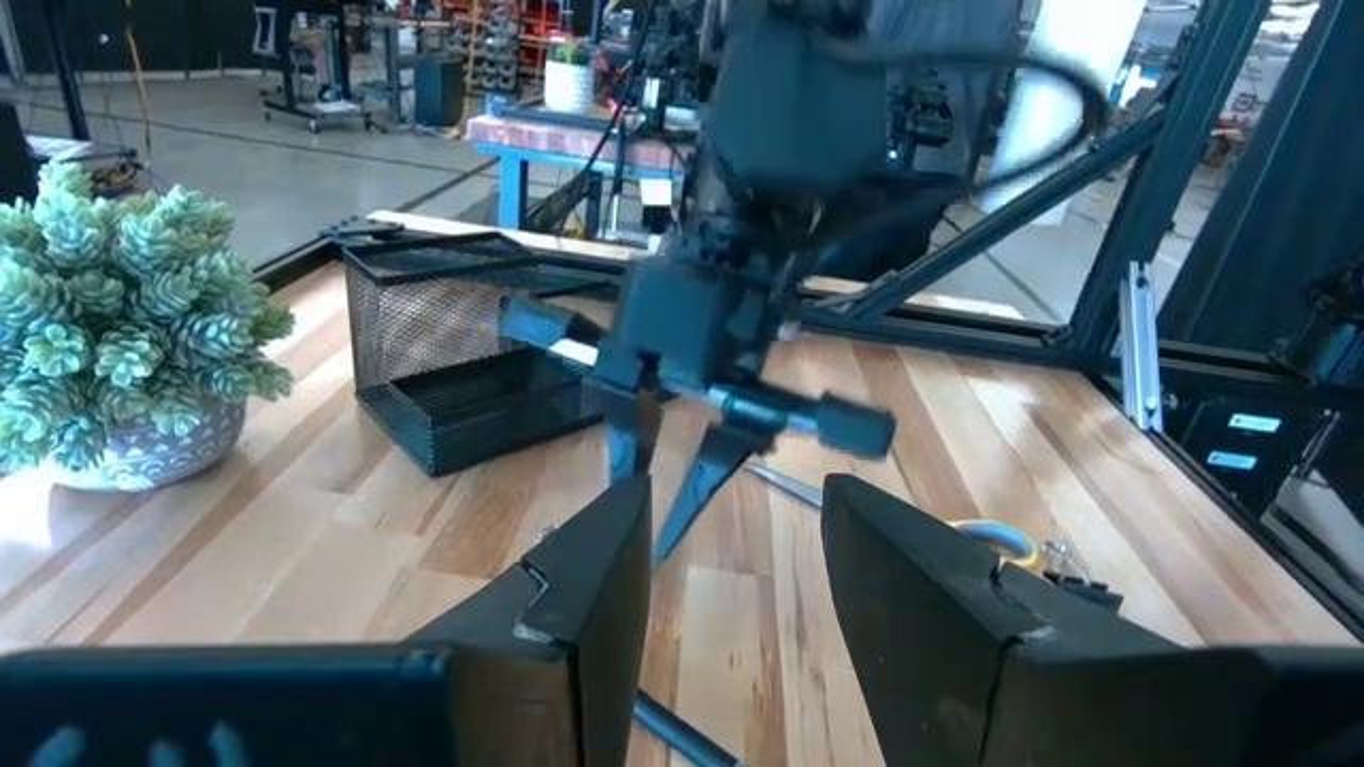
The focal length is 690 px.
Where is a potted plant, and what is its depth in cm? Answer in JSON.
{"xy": [139, 318], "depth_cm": 29.1}
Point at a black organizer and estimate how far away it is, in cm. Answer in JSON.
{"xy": [461, 390], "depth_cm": 44.0}
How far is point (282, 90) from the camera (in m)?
4.690
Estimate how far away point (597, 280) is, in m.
0.669
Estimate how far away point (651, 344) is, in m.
0.279
